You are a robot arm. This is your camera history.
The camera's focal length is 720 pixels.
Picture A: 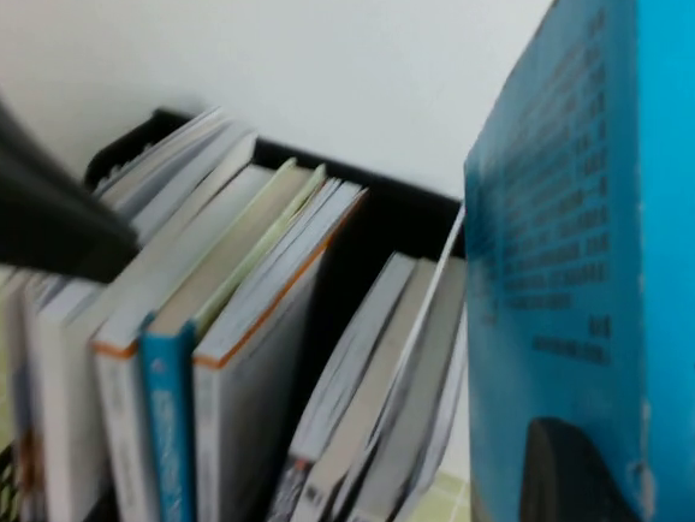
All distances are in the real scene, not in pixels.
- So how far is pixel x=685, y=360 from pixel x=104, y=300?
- 334 mm
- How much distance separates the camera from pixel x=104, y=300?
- 376 mm
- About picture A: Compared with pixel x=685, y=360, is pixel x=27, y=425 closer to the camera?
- No
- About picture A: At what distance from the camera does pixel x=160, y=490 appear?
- 419 mm
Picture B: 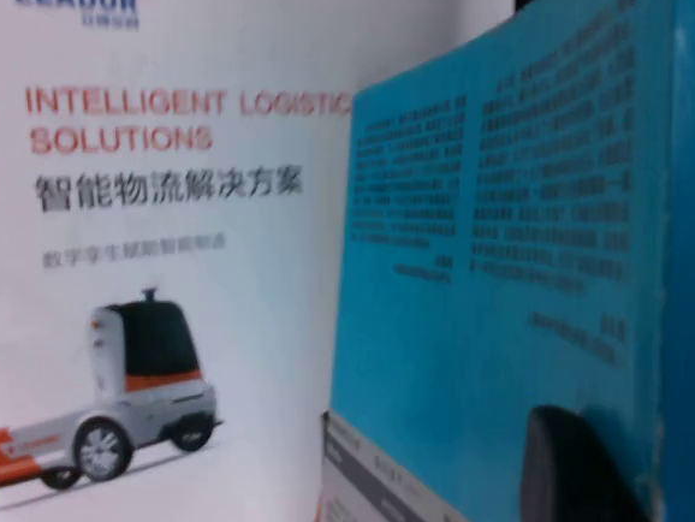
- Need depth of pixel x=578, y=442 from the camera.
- 100 mm
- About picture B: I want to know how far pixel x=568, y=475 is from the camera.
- 91 mm
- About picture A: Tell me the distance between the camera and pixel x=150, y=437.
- 395 mm
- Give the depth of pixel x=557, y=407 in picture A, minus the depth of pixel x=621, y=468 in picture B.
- 25 mm
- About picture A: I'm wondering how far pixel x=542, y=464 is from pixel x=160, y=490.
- 363 mm
